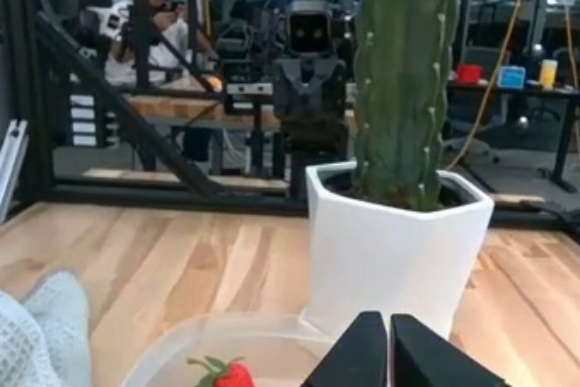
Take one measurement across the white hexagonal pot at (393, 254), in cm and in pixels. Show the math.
True size ≈ 12.8 cm
Edge pixels: (311, 248), (479, 250)
Apparent size = √((479 − 311)² + (250 − 248)²) = 168 px
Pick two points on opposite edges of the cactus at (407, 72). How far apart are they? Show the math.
True size ≈ 6.4 cm
Edge pixels: (355, 71), (447, 74)
Apparent size = √((447 − 355)² + (74 − 71)²) = 92 px
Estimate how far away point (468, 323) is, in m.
0.515
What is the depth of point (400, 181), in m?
0.415
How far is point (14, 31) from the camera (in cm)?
67.0
